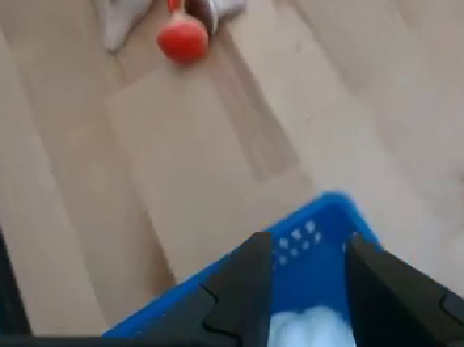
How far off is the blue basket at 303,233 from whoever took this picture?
19.0 cm
